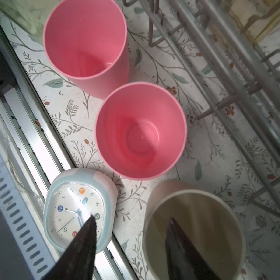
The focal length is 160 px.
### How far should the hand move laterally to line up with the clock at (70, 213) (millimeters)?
79 mm to the left

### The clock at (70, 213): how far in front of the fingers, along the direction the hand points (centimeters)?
8.4 cm

